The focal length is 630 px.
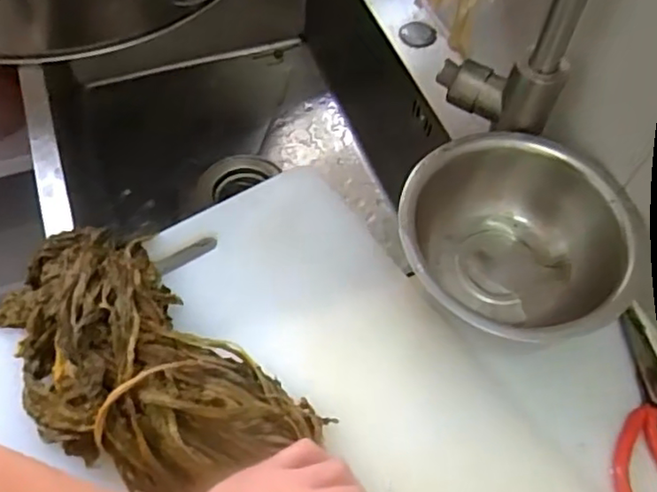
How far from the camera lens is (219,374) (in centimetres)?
42.1

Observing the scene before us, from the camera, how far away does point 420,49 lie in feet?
2.123

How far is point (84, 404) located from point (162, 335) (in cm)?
6.6

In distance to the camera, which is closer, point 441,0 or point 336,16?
point 441,0

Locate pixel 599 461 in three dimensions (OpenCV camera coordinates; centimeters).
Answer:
(18.7, 14.9, 43.4)

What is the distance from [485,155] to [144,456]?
0.333m

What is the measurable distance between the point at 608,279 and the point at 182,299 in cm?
32.0

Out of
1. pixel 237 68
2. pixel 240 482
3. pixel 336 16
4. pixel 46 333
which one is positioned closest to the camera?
pixel 240 482

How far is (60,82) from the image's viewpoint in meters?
0.818

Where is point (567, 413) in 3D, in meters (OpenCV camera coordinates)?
(0.173, 0.122, 0.456)

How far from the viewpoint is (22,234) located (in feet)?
4.425

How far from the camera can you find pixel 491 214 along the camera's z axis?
20.99 inches

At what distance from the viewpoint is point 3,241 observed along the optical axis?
1336 mm

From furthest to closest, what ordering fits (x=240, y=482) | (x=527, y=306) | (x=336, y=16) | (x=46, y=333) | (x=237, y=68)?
(x=237, y=68) → (x=336, y=16) → (x=527, y=306) → (x=46, y=333) → (x=240, y=482)

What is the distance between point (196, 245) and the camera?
515 mm

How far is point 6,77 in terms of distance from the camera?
0.992 m

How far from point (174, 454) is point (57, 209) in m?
0.274

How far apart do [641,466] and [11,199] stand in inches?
51.94

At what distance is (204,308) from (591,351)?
0.970 feet

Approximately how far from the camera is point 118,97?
2.747ft

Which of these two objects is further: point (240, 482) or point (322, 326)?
point (322, 326)

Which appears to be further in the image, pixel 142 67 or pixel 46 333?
pixel 142 67

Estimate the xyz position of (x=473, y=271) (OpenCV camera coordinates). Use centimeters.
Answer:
(11.8, 2.0, 51.0)
